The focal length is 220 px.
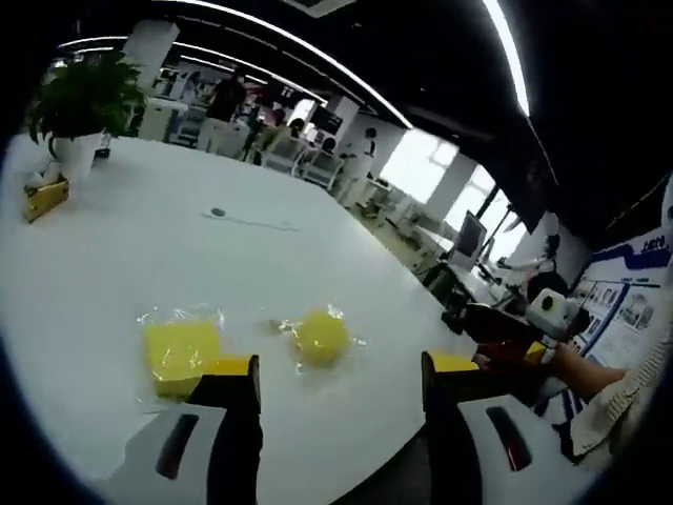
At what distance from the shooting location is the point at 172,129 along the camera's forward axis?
2.047 m

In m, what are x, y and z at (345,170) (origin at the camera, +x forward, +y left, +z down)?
(3.541, -0.075, -1.358)

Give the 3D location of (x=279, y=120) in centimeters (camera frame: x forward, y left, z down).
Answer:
(309.7, 101.2, -216.6)

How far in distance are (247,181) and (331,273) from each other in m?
0.519

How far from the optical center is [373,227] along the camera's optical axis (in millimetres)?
4433

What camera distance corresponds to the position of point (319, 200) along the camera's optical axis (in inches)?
41.75

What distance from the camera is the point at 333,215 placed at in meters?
0.970

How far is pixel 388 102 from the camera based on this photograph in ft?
13.870

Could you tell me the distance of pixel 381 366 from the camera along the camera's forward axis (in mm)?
364

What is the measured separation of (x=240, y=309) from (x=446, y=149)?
229.92 inches

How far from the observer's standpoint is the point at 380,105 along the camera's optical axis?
5.210 meters

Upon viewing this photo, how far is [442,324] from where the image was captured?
2.090 feet

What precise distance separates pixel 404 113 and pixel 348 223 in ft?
16.770

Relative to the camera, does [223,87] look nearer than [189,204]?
No

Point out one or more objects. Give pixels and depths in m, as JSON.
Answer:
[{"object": "white table", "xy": [158, 253], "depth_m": 0.286}, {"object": "round block", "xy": [320, 337], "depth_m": 0.305}, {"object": "square block", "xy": [181, 352], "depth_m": 0.166}]

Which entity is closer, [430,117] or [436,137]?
[430,117]

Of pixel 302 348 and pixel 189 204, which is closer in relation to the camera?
pixel 302 348

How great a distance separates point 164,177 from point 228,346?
554 millimetres
